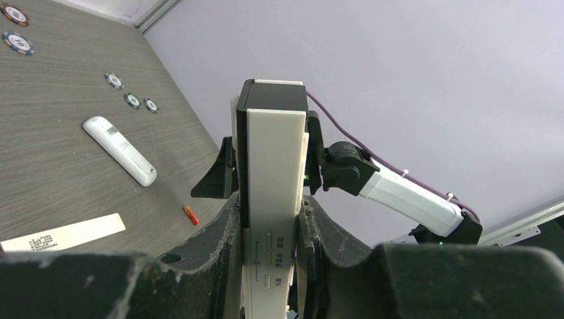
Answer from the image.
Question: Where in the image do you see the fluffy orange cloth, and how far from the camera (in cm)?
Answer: No fluffy orange cloth in view

